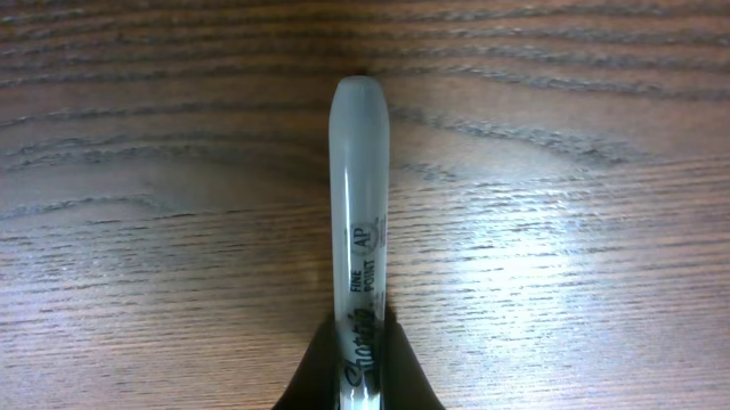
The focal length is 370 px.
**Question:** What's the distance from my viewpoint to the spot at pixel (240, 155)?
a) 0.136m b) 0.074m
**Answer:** b) 0.074m

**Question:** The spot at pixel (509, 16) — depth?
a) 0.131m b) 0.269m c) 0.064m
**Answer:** c) 0.064m

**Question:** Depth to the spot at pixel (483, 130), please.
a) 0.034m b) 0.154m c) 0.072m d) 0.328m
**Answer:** c) 0.072m

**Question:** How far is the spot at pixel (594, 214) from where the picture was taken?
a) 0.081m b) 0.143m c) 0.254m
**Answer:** a) 0.081m

